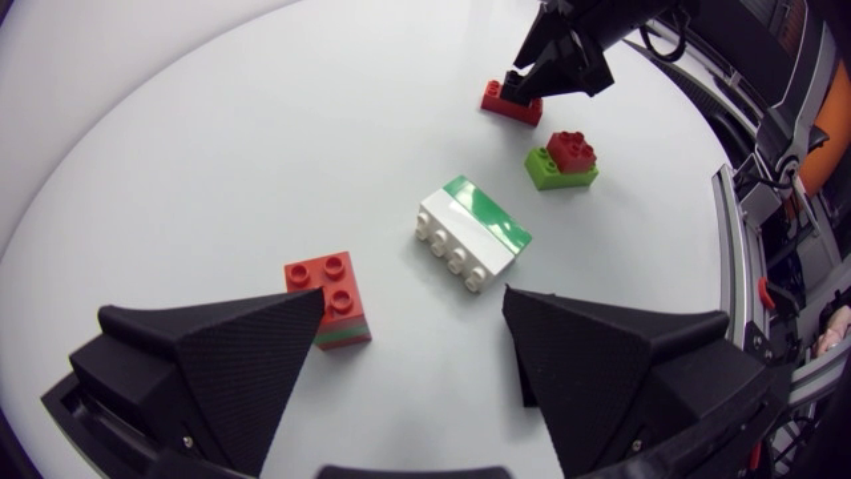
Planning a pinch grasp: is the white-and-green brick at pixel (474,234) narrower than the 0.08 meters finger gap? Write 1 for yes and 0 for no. 1
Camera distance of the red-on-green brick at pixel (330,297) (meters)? 0.119 meters.
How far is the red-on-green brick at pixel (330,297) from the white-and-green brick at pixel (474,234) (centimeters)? 9.2 centimeters.
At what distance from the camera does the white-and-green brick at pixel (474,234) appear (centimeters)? 17.4 centimeters.
